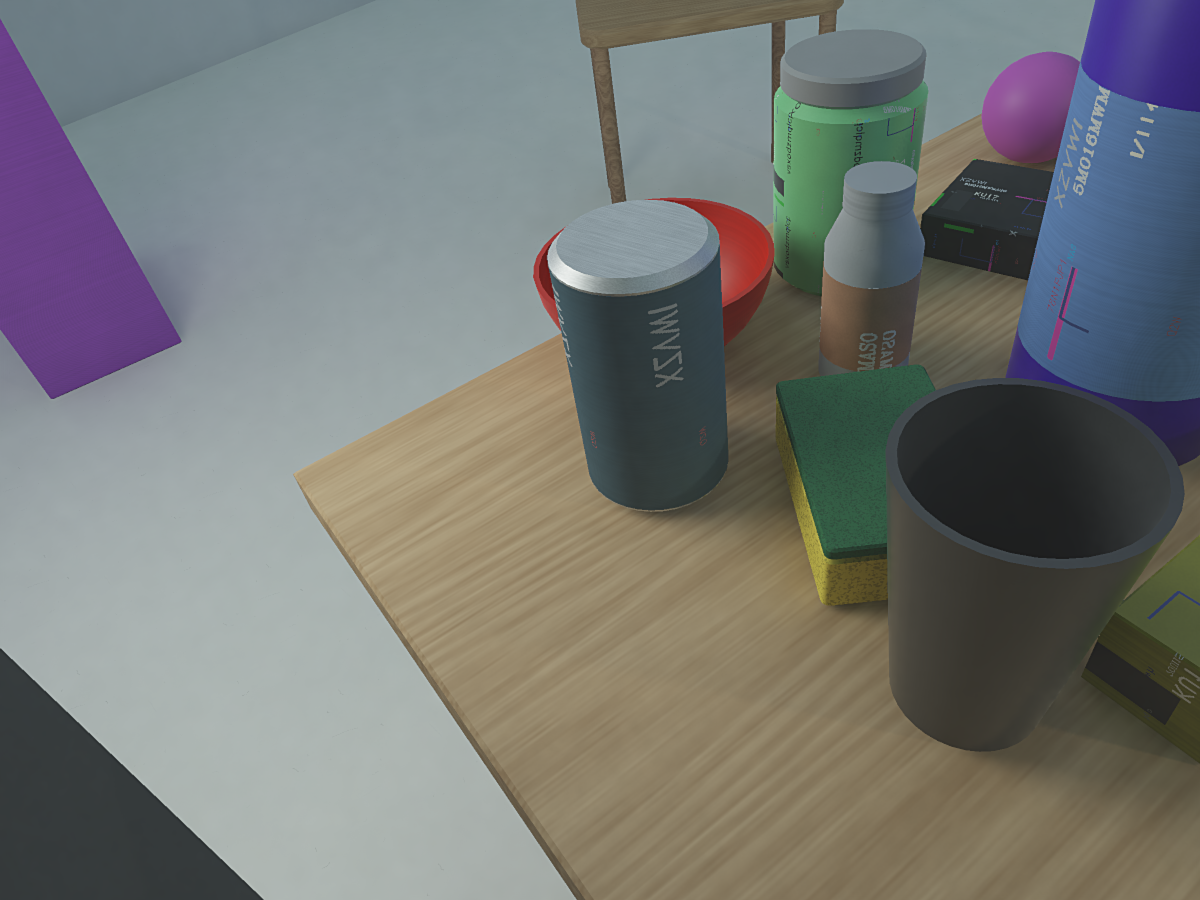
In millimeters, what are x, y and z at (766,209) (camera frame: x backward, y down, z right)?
(-1833, -512, 354)

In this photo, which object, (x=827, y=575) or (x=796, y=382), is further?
(x=796, y=382)

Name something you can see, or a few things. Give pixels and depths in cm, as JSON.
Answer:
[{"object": "ball", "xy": [1030, 106], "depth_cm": 53.0}, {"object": "bottle", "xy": [871, 272], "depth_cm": 38.0}]

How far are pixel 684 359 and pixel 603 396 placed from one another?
0.120 feet

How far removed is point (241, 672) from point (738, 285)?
3.053 feet

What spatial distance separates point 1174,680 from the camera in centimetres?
26.9

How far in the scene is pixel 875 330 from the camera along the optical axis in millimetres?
400

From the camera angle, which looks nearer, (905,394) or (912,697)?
(912,697)

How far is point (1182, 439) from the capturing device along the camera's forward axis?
1.168ft

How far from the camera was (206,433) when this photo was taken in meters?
1.515

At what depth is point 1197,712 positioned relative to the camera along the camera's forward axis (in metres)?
0.267

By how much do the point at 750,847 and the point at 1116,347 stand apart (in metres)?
0.233

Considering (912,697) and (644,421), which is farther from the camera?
(644,421)

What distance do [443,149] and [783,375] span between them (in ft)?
6.762

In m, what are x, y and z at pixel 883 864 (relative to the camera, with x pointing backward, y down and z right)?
(-0.267, 0.129, 0.088)

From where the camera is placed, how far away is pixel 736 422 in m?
0.425

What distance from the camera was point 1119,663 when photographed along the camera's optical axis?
28.5cm

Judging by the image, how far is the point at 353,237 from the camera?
198.9cm
